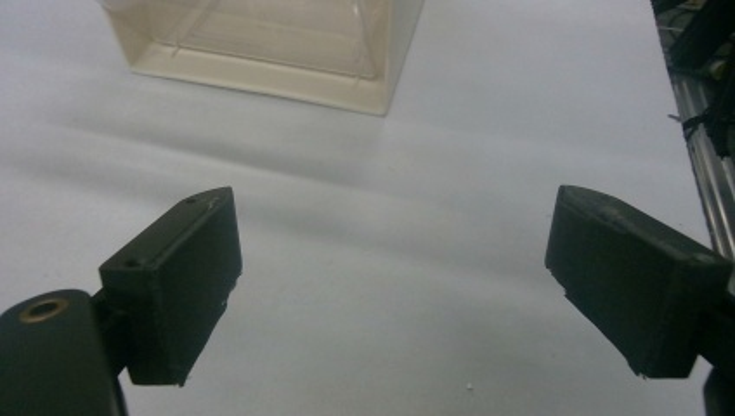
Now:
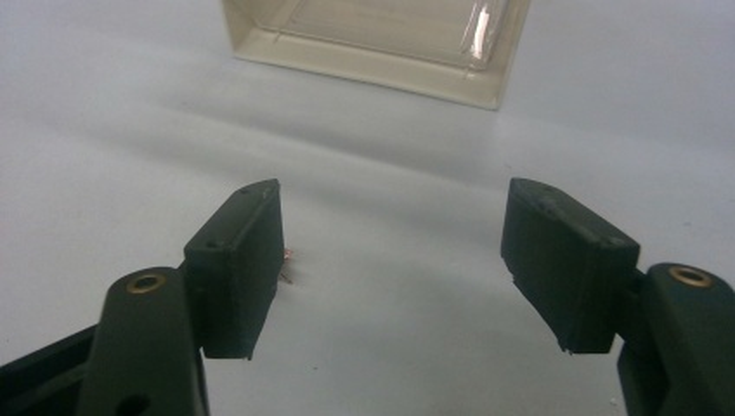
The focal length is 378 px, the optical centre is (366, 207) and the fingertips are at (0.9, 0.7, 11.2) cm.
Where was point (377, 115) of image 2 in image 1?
[269, 125]
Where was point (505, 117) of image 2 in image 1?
[392, 122]
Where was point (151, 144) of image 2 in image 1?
[39, 164]
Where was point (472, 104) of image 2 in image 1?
[361, 111]
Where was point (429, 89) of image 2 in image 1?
[319, 98]
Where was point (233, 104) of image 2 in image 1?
[127, 120]
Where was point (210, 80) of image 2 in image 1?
[105, 96]
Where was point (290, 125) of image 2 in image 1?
[183, 138]
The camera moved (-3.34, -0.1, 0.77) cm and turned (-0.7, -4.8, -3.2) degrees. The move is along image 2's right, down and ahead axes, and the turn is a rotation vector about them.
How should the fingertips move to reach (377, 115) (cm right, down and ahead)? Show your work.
In image 1: (269, 125)
Lens distortion: small
Without the rotation = (269, 125) rotated by (0.7, 4.8, 3.2) degrees = (307, 117)
Parallax in x = 307 - 377 = -70 px
Pixels from centre = 307 - 366 = -59 px
Depth = (focal length × move right - pixels from centre × move ahead) / parallax = (378 × (-3.34) - (-59) × 0.77) / (-70) = (-1262.52 - (-45.43)) / (-70) = -1217.09 / (-70) = 17.4 cm
Right of the camera = (x - centre x) × depth / focal length = (377 - 366) × 17.4 / 378 = 0.5 cm
Down from the camera = (y - centre y) × depth / focal length = (115 - 207) × 17.4 / 378 = -4.2 cm
Offset = (right, down, depth) - fingertips = (0.5, -4.2, 17.4) - (0.9, 0.7, 11.2) = (-0.4, -4.9, 6.2) cm
Between the fingers? no
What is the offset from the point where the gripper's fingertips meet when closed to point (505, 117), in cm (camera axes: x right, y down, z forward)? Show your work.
In image 1: (392, 122)
Lens distortion: small
Without the rotation = (392, 122) rotated by (0.7, 4.8, 3.2) degrees = (429, 119)
Parallax in x = 429 - 505 = -76 px
Pixels from centre = 429 - 366 = 63 px
Depth = (focal length × move right - pixels from centre × move ahead) / parallax = (378 × (-3.34) - 63 × 0.77) / (-76) = (-1262.52 - 48.51) / (-76) = -1311.03 / (-76) = 17.3 cm
Right of the camera = (x - centre x) × depth / focal length = (505 - 366) × 17.3 / 378 = 6.4 cm
Down from the camera = (y - centre y) × depth / focal length = (117 - 207) × 17.3 / 378 = -4.1 cm
Offset = (right, down, depth) - fingertips = (6.4, -4.1, 17.3) - (0.9, 0.7, 11.2) = (5.5, -4.8, 6.1) cm
Between the fingers? no
